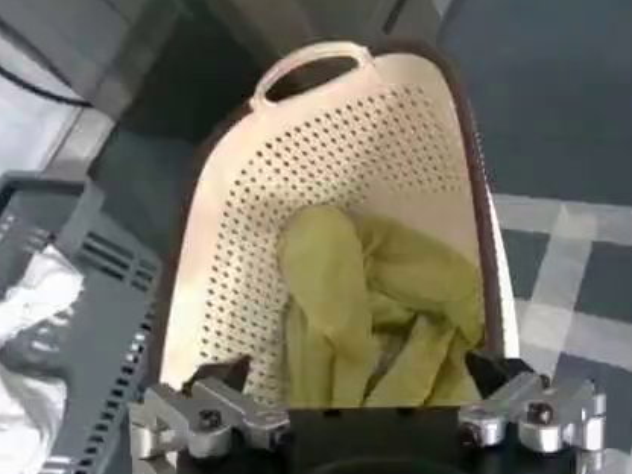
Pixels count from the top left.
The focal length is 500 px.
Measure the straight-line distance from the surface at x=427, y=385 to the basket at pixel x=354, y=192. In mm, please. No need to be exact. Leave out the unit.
230
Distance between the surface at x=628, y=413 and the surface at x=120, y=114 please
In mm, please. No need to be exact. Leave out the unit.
946
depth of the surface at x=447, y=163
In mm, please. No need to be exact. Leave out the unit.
499
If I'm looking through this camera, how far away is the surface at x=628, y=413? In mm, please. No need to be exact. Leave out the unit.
392
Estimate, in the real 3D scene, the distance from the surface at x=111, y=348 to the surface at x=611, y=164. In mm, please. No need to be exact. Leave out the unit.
613
